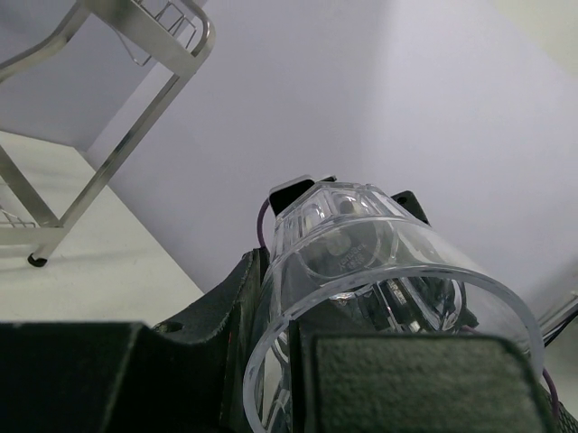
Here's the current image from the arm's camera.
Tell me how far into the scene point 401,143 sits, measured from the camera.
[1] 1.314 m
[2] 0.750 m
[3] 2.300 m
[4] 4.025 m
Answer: 2
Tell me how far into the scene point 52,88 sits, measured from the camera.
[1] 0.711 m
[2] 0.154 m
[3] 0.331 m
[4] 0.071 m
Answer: 1
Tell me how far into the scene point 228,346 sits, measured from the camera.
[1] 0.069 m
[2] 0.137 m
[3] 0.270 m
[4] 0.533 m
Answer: 1
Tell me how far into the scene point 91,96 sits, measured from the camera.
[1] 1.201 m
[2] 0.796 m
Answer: 2
